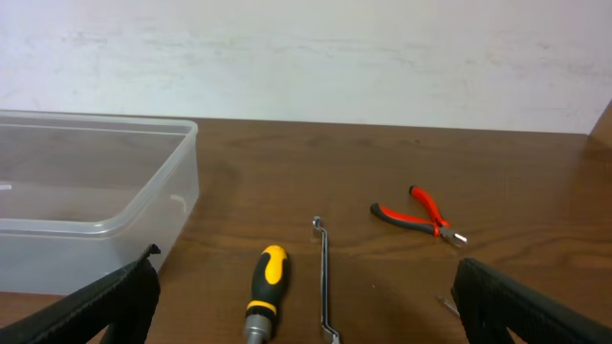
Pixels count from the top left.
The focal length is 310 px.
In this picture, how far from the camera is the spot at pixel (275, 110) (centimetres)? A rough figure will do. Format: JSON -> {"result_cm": 60}
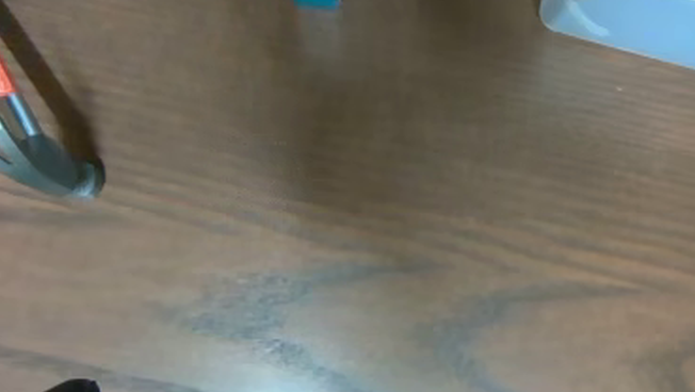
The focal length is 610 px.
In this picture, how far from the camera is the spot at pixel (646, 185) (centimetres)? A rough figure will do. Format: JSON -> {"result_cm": 29}
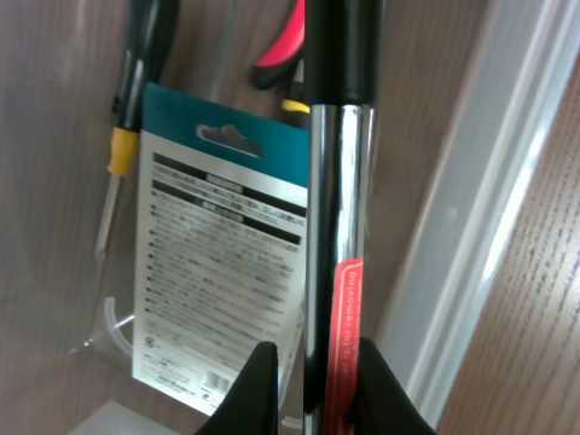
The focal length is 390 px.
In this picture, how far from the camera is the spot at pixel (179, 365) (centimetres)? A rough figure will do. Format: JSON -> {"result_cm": 19}
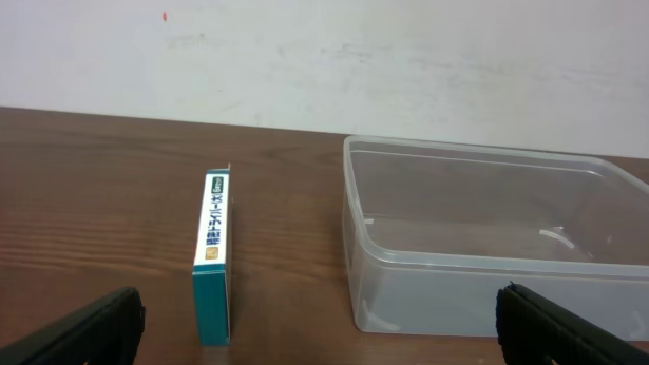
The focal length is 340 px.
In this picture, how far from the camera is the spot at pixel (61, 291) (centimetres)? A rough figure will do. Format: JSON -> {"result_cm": 28}
